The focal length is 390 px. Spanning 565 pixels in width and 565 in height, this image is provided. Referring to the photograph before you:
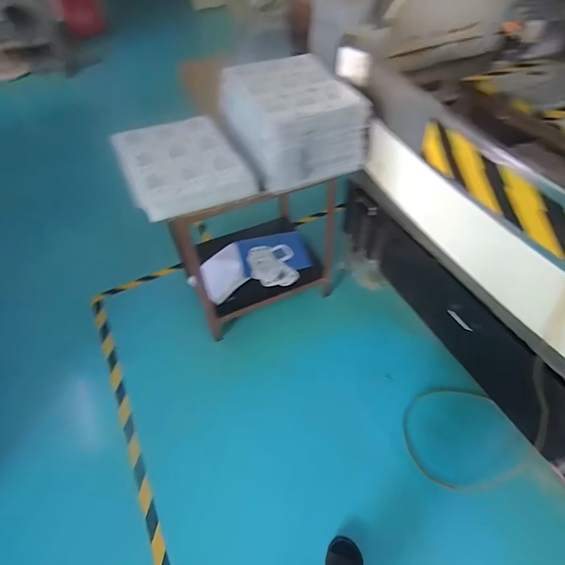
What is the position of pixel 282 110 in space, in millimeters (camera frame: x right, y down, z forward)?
(3, -478, 1074)

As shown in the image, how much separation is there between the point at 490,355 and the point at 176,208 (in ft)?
3.594

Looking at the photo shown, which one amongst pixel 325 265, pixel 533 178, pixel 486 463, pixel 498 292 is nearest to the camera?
pixel 533 178

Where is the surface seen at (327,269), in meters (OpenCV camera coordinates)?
(0.198, -0.057, 1.671)

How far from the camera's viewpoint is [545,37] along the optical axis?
1358mm

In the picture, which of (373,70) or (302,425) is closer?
(373,70)

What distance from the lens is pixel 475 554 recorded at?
1.204 meters

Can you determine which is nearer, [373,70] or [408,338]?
[373,70]

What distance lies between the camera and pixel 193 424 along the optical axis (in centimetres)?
147.8

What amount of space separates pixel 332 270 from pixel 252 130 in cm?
81.9

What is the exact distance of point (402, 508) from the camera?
1.308m

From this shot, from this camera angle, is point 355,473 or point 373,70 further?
point 355,473

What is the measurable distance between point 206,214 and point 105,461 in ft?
4.280

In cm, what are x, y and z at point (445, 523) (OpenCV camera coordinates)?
(55.4, 81.9, 127.3)

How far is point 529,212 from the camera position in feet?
2.561

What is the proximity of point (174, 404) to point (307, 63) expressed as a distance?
1359 millimetres

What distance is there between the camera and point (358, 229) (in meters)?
1.799

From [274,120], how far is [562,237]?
2.452ft

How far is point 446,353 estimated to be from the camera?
142.9 centimetres

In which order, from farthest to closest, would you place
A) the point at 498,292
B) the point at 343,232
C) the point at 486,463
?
the point at 343,232, the point at 486,463, the point at 498,292

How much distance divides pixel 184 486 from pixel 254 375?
1.514 ft

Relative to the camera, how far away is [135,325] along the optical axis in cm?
162.7

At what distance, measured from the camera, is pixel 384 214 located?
1.572 m
